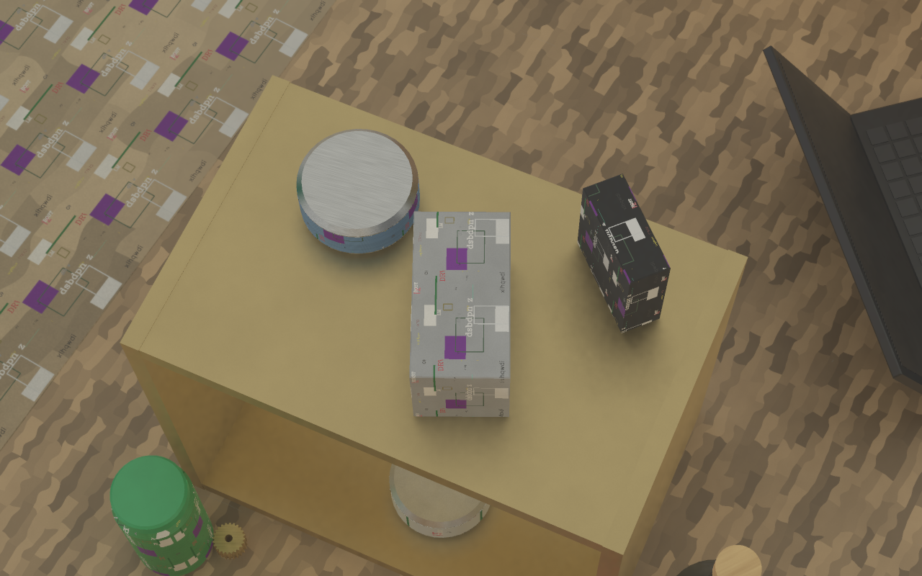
<question>Give me the depth of the can at (358, 191). In m, please. Number only.</question>
<answer>1.21</answer>
<question>Give me the depth of the gear at (232, 546). In m, please. Number only.</question>
<answer>1.43</answer>
<question>Give me the depth of pixel (589, 362). In m, please. Number only.</question>
<answer>1.19</answer>
